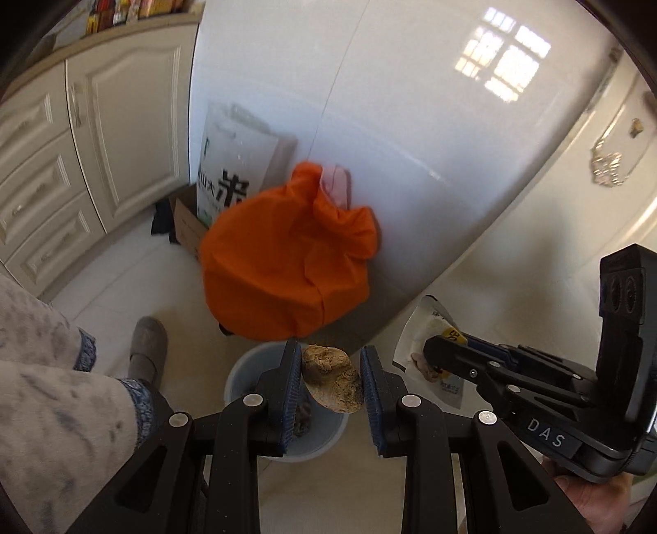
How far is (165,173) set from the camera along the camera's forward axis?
2.536 feet

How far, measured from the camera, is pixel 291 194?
0.498 m

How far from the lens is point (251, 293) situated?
50.0 centimetres

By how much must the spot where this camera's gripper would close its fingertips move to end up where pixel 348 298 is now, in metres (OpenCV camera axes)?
(0.041, -0.009, 0.425)

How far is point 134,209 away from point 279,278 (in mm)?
747

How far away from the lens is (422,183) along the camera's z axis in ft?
1.456

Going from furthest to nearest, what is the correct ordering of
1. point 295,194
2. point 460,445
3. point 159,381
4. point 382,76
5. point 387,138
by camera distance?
point 159,381 → point 295,194 → point 387,138 → point 382,76 → point 460,445

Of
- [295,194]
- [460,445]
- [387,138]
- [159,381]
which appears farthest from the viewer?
[159,381]

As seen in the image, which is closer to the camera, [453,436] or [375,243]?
[453,436]

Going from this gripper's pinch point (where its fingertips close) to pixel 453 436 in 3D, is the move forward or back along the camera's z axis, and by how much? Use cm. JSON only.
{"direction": "back", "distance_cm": 6.9}

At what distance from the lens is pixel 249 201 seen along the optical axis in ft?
1.572

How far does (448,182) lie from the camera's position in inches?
16.12

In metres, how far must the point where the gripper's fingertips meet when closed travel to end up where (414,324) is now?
0.072

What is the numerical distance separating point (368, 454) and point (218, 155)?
96.3cm

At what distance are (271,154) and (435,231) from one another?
395 mm

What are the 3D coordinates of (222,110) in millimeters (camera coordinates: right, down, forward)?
(-279, -460, 513)

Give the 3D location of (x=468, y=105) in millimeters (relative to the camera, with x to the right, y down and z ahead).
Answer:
(227, -295, 295)

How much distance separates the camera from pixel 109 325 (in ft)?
2.030

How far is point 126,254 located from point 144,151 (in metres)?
0.395

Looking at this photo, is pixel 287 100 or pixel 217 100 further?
pixel 217 100

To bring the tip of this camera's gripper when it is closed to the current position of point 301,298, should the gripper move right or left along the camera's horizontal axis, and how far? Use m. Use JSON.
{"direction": "left", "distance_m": 0.053}

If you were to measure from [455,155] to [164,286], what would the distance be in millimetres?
913

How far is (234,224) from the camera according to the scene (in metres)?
0.479

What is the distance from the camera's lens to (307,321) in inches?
21.42

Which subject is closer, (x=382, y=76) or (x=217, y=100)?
(x=382, y=76)

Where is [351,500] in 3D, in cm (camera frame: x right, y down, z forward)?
(6.9, 65.5, 58.3)

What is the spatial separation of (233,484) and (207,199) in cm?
76.5
